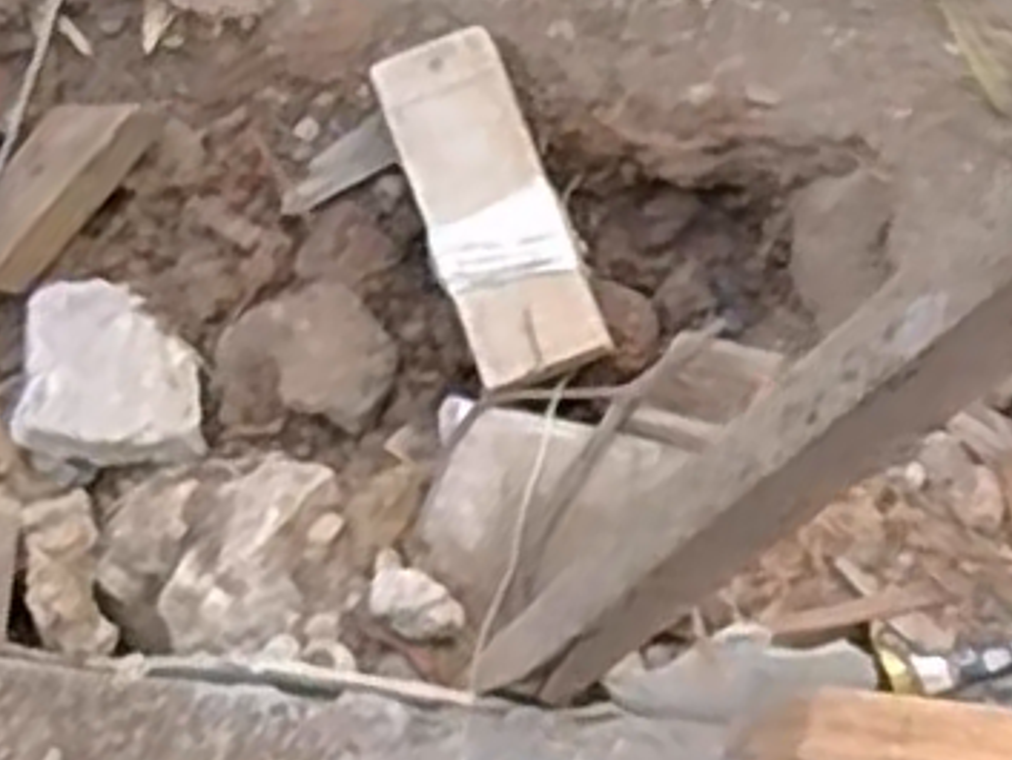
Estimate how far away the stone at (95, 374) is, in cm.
80.8
